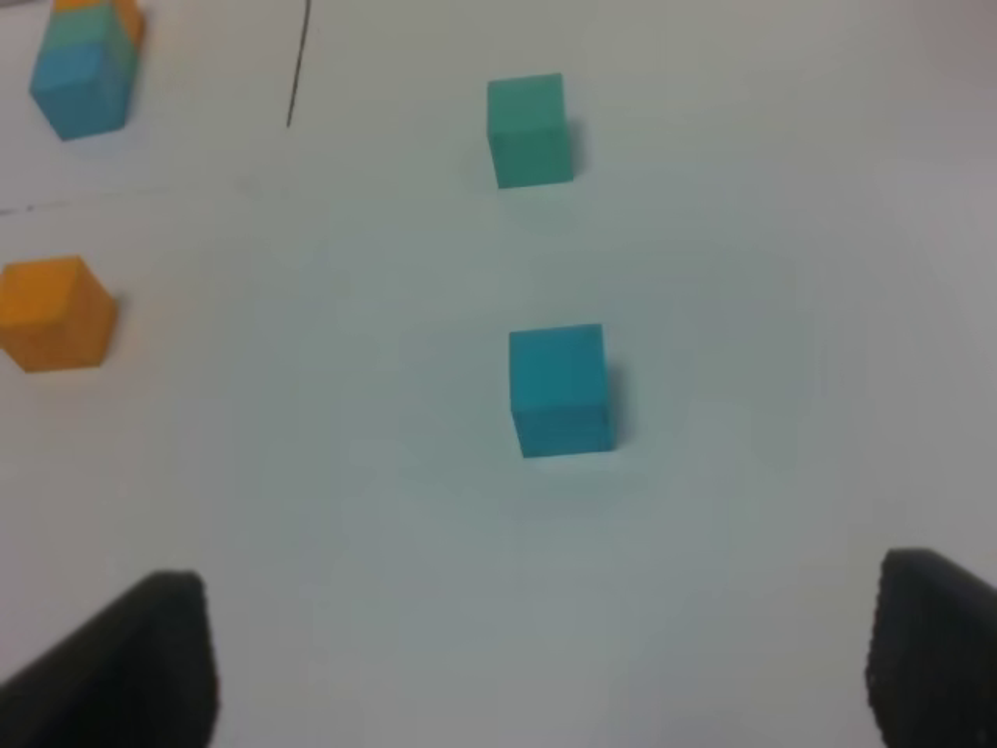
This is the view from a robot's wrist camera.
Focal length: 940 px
How far apart sideways are the gripper tips and the blue cube seen at (x=560, y=391), and in what direction (m)?
Right 0.023 m
What is the projected distance from the fingertips to the blue cube seen at (x=560, y=391) along the approach direction (m)?
0.249 m
